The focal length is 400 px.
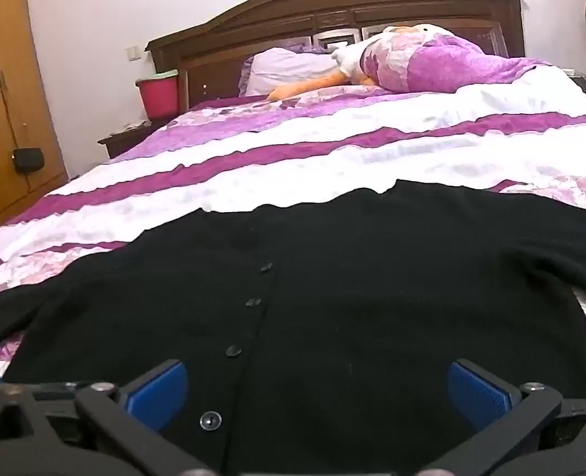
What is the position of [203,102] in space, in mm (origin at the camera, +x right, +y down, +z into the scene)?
(-482, -723, 2064)

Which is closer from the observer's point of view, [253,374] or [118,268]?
[253,374]

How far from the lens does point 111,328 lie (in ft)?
1.04

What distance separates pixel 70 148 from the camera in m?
2.58

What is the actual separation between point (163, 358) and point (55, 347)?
12.2 cm

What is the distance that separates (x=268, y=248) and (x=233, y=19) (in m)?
2.10

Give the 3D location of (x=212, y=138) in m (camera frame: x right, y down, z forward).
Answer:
(-0.243, -0.302, 1.201)

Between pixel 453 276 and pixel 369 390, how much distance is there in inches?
4.75

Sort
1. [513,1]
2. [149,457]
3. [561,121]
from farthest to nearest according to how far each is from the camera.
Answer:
[513,1] → [561,121] → [149,457]

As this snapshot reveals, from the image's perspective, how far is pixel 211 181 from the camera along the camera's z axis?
0.62m

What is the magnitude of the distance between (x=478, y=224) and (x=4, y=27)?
2980mm

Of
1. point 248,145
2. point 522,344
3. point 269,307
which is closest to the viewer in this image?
point 522,344

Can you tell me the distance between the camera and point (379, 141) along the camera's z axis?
0.69 meters

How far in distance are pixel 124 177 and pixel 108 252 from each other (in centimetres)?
56.2

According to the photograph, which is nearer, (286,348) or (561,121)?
(286,348)

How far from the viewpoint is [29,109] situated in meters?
2.25

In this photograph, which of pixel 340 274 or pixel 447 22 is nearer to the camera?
pixel 340 274

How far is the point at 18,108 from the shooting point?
7.028 feet

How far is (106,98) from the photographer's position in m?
2.40

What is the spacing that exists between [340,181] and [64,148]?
275.4 centimetres

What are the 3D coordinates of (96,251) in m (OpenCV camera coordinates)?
(-0.266, 0.014, 0.507)

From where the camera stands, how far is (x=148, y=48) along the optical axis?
2190 mm

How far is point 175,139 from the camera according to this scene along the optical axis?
139.4cm
